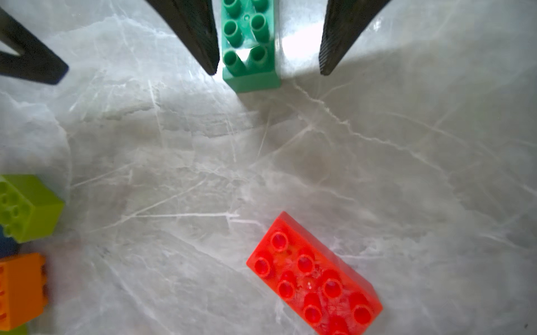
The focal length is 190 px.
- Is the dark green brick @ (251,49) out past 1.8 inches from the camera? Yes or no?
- yes
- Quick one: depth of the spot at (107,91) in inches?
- The depth is 6.1 inches.
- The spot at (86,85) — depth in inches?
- Close to 6.3 inches.
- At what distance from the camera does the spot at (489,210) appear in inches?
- Looks like 3.7 inches.
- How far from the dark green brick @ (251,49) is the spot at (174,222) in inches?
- Best guess: 4.7 inches.
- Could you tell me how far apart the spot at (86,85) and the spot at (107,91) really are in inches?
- My estimate is 1.0 inches.
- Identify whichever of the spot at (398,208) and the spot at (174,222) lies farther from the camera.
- Looks like the spot at (174,222).
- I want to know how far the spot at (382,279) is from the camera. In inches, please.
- I'd estimate 4.2 inches.
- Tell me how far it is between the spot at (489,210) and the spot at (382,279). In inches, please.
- About 2.4 inches, straight-line.
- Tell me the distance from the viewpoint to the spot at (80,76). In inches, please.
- 6.4 inches from the camera.
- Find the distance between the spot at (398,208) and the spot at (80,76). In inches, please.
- It comes to 10.2 inches.
